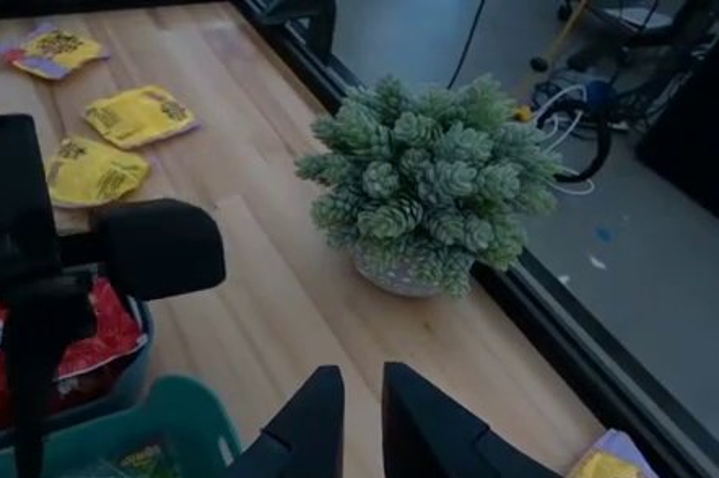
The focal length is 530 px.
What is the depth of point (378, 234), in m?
0.30
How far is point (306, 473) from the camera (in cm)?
6.3
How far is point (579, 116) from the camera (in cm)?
215.8
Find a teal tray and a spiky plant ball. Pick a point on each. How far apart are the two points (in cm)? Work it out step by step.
Teal tray: pixel (183, 415), depth: about 26.5 cm
Spiky plant ball: pixel (435, 169), depth: about 28.7 cm
Difference across the image: about 18.4 cm
Depth difference = 28.7 - 26.5 = 2.2 cm
Total distance = sqrt(difference across the image^2 + depth difference^2) = sqrt(18.4^2 + 2.2^2) = 18.5 cm
